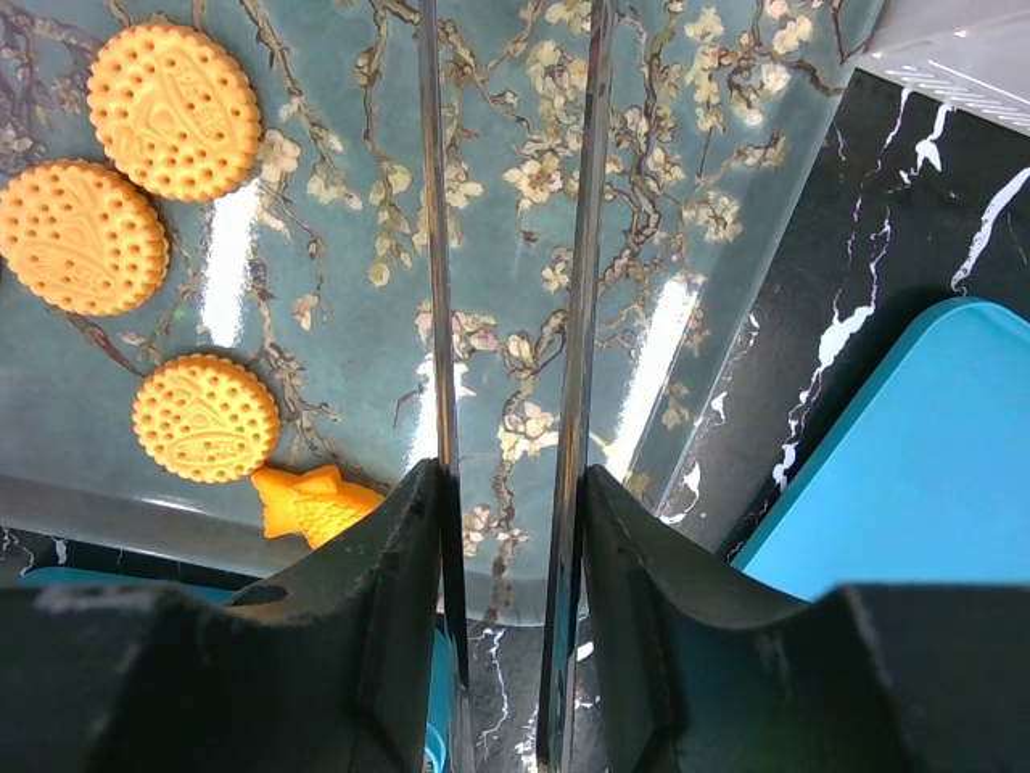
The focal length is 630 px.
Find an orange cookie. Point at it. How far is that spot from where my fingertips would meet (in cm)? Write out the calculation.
Where the fingertips would meet: at (513, 475), depth ≈ 14.9 cm
Orange cookie: at (173, 105), depth ≈ 18.1 cm
Forward = object depth - fingertip depth = 18.1 - 14.9 = 3.2 cm
Right of the fingertips ≈ -9.9 cm
Down from the fingertips ≈ -10.3 cm
Distance = √(forward² + right² + down²) = √(3.2² + (-9.9)² + (-10.3)²) = 14.6 cm
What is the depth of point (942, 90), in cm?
20.5
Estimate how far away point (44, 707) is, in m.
0.03
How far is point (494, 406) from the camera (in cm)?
23.7
